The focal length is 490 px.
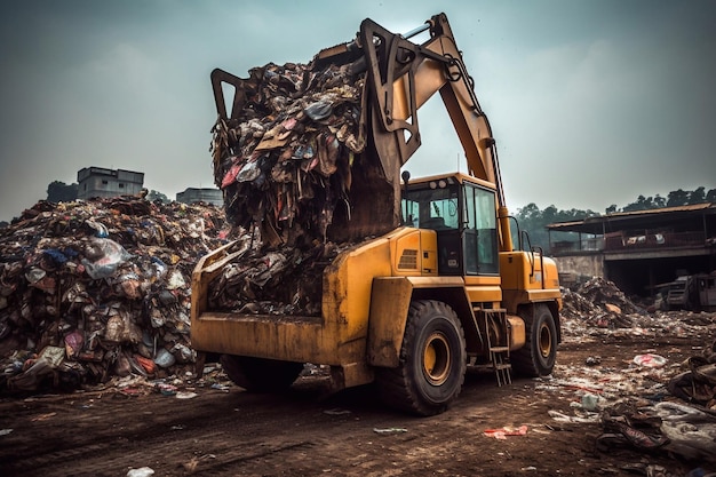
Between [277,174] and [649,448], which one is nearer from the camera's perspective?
[649,448]

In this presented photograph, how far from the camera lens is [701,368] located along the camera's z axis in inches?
212

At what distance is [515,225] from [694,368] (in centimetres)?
306

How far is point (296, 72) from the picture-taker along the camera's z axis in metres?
6.41

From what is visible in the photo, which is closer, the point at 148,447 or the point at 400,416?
the point at 148,447

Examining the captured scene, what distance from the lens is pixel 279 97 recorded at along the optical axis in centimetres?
606

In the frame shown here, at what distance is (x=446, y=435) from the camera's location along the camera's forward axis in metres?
4.31

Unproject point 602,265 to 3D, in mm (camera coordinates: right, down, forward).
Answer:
(13099, 1472, 26516)

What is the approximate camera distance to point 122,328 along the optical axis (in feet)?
24.0

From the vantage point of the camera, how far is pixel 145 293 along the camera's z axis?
797 cm

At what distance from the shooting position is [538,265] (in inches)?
307

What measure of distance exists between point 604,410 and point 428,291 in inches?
84.2

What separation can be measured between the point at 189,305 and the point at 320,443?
4.93m

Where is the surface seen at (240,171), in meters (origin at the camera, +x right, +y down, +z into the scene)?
(-1.22, -0.70, 5.14)

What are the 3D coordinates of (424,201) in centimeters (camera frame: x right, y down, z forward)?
(83, -45, 614)

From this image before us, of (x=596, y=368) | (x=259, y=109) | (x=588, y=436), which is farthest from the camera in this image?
(x=596, y=368)

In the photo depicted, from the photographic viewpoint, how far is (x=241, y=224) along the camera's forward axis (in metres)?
5.59

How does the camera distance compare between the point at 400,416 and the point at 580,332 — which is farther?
the point at 580,332

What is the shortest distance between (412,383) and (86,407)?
12.0 ft

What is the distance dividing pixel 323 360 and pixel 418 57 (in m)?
3.80

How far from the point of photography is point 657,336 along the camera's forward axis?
44.0 feet

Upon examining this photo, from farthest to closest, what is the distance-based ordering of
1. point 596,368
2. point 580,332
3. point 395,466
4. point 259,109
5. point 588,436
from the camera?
point 580,332 > point 596,368 > point 259,109 > point 588,436 > point 395,466

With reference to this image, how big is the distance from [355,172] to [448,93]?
266 centimetres
